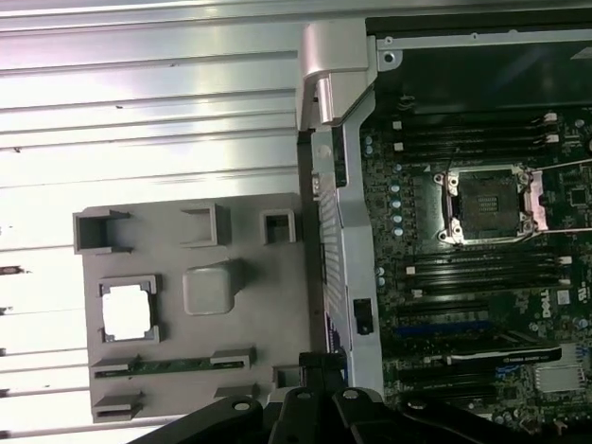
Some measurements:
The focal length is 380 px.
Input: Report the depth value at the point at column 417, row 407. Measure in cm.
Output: 10.8
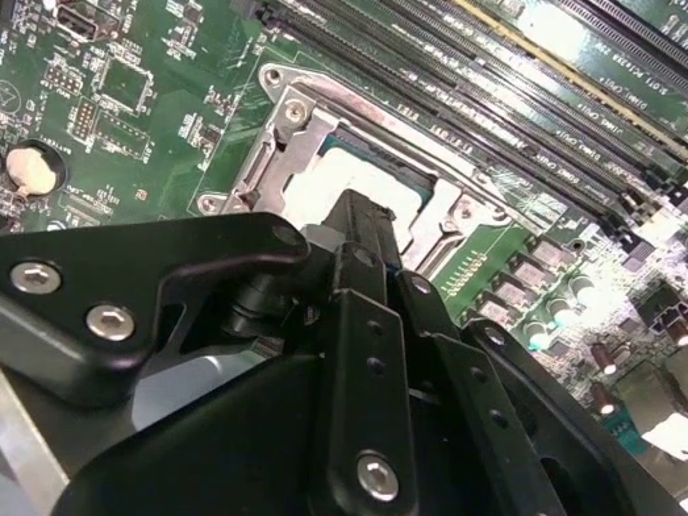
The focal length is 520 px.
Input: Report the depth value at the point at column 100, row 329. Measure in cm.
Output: 6.7
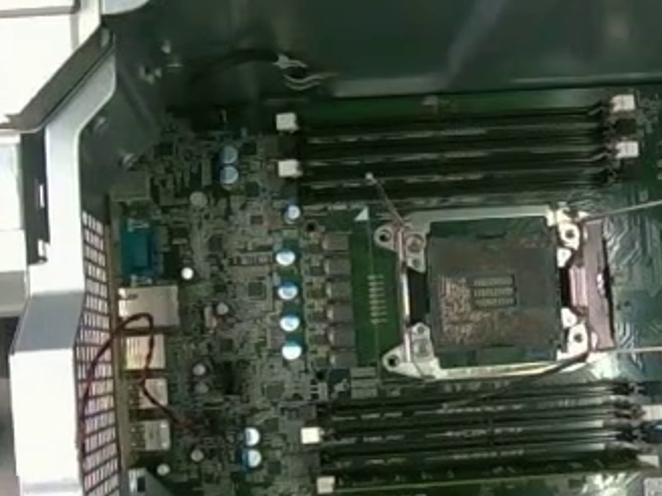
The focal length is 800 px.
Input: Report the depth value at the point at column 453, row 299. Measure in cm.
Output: 35.8
